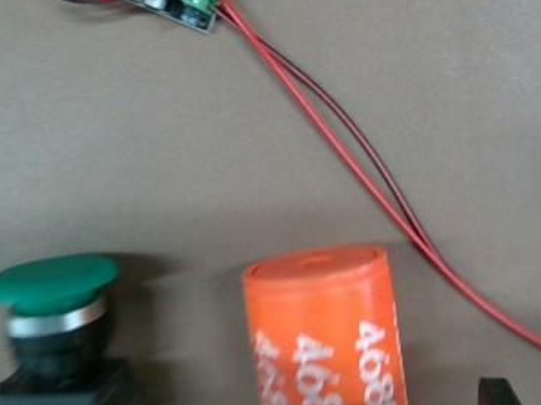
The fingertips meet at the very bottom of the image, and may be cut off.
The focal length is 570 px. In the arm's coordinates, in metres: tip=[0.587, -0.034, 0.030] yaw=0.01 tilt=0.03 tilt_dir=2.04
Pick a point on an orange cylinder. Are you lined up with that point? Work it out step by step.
Orange cylinder: at (334, 386)
Spot straight below the gripper: (316, 394)
Error right in the image ≈ 0.005 m
Error up in the image ≈ 0.004 m
Image right, in the arm's axes = (cos(yaw), sin(yaw)) = (cos(0.01), sin(0.01)) = (1.000, 0.010)
Image up, in the arm's axes = (-sin(yaw), cos(yaw)) = (-0.010, 1.000)
Move = error right · image right + error up · image up = 0.005 · (1.000, 0.010) + 0.004 · (-0.010, 1.000) = (0.005, 0.004) m
Goal = tip + move = (0.587, -0.034) + (0.005, 0.004) = (0.592, -0.030) m
Length of the move = √(0.005² + 0.004²) = 0.006 m
Lined up (within 0.02 m)? 0.006 < 0.02, so yes
